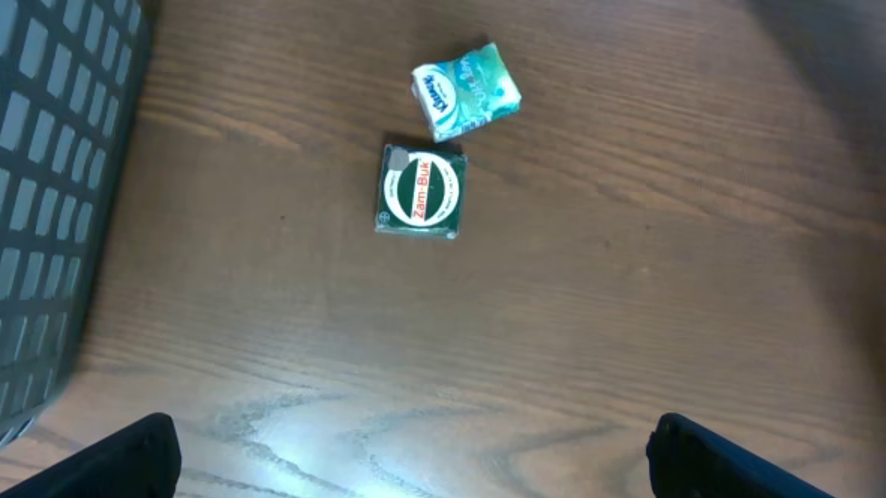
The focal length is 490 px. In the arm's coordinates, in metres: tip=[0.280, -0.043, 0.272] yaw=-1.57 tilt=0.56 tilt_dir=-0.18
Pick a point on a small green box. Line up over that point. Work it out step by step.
Small green box: at (425, 173)
Where the gripper would land: (367, 349)
Error right in the image: about 0.039 m
Error up in the image: about 0.132 m
Image right, in the arm's axes = (cos(yaw), sin(yaw)) = (cos(-1.57), sin(-1.57)) = (0.001, -1.000)
Image up, in the arm's axes = (-sin(yaw), cos(yaw)) = (1.000, 0.001)
Move = error right * image right + error up * image up = 0.039 * (0.001, -1.000) + 0.132 * (1.000, 0.001) = (0.132, -0.039) m
Goal = tip + move = (0.280, -0.043) + (0.132, -0.039) = (0.412, -0.082) m
Distance to move = sqrt(0.132^2 + (-0.039)^2) = 0.138 m
Lined up to begin with (within 0.02 m)? 0.138 >= 0.02, so no
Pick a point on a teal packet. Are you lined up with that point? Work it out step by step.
Teal packet: at (463, 89)
Where the gripper would land: (367, 349)
Error right in the image: about 0.065 m
Error up in the image: about 0.193 m
Image right, in the arm's axes = (cos(yaw), sin(yaw)) = (cos(-1.57), sin(-1.57)) = (0.001, -1.000)
Image up, in the arm's axes = (-sin(yaw), cos(yaw)) = (1.000, 0.001)
Move = error right * image right + error up * image up = 0.065 * (0.001, -1.000) + 0.193 * (1.000, 0.001) = (0.193, -0.065) m
Goal = tip + move = (0.280, -0.043) + (0.193, -0.065) = (0.473, -0.108) m
Distance to move = sqrt(0.193^2 + (-0.065)^2) = 0.204 m
Lined up (within 0.02 m)? 0.204 >= 0.02, so no
